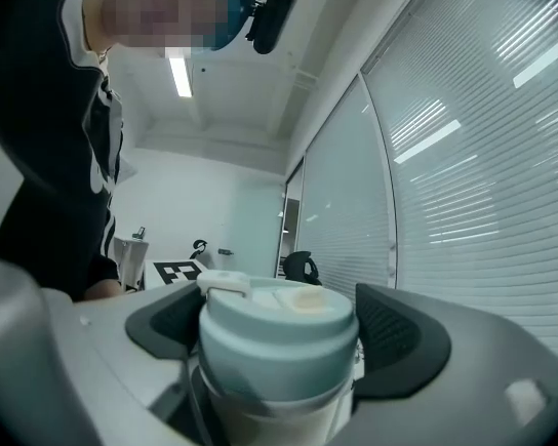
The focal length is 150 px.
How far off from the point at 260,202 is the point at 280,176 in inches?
24.26

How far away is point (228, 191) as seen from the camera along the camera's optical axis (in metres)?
2.433

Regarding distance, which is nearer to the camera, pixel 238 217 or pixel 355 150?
pixel 355 150

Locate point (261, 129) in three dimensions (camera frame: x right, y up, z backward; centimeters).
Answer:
(-36.5, 187.8, -280.0)

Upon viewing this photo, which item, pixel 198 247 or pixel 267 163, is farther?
pixel 267 163

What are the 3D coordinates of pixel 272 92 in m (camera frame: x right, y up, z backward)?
(-0.107, 2.046, -1.975)

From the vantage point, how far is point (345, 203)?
0.867 m

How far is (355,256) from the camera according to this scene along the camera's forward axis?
71.5cm

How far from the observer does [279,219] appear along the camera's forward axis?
2.529 meters

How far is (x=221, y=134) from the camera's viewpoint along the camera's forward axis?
102.16 inches

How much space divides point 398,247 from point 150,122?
13.754ft

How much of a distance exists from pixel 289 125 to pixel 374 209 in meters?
2.709

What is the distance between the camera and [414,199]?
1.444ft

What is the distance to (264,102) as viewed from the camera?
2162mm

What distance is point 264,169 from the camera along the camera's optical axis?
2.643 m

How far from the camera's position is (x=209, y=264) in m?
2.195

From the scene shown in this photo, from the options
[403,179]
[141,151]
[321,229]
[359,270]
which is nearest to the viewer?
[403,179]

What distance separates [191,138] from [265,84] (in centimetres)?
166.1

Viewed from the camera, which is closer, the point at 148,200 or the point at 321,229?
the point at 321,229

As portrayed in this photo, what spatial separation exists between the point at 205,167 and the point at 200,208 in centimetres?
73.4

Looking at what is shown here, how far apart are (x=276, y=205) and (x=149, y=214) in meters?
2.119

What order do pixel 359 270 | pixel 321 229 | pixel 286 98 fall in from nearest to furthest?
pixel 359 270 → pixel 321 229 → pixel 286 98

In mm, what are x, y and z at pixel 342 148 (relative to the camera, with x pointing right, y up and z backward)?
(443, 519, -968)
